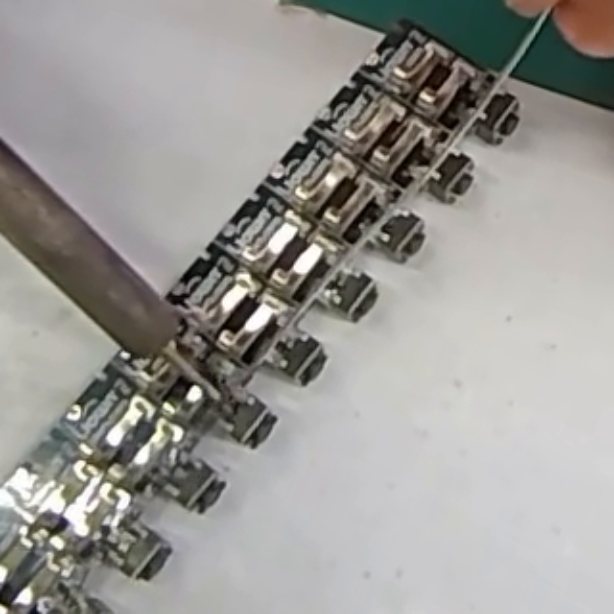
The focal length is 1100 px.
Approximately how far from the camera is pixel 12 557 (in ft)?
0.495

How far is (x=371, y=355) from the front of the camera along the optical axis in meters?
0.156

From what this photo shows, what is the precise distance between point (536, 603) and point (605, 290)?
0.044 metres

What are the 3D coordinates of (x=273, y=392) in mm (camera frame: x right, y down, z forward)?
(-5, 12, 156)

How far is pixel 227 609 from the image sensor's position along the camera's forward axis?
151mm

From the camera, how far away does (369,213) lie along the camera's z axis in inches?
6.12

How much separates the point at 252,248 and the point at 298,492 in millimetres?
35

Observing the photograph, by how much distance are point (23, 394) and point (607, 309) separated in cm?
8.3

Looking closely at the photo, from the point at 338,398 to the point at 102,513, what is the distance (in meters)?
0.036

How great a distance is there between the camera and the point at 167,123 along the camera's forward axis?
16.3cm

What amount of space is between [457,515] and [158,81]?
7.7cm

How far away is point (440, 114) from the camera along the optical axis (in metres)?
0.158

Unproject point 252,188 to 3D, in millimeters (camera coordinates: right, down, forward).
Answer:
(-8, -17, 160)

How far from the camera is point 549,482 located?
0.502ft

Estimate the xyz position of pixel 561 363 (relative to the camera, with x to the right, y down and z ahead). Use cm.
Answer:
(3.6, 0.8, 15.5)

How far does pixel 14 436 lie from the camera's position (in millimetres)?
155

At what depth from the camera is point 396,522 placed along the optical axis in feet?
0.502
